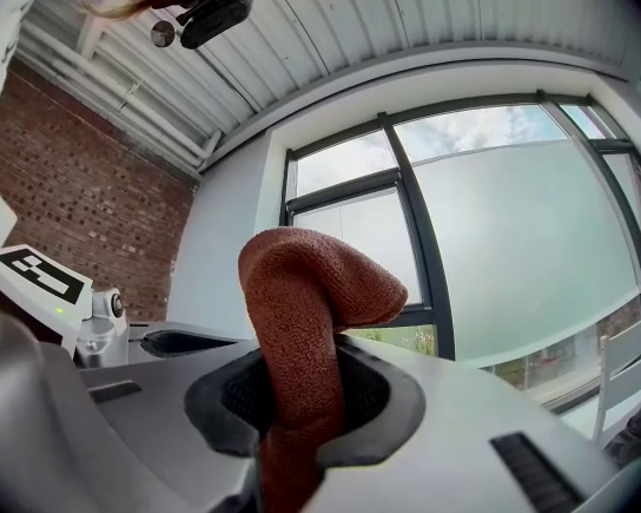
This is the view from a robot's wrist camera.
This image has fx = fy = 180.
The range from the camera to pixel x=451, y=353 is 0.66 meters.
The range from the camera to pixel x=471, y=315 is 0.74 meters.
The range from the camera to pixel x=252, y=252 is 0.08 meters.
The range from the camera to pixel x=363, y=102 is 1.20 meters.
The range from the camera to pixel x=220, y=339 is 0.15 meters.
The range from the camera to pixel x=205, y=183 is 1.82 meters.
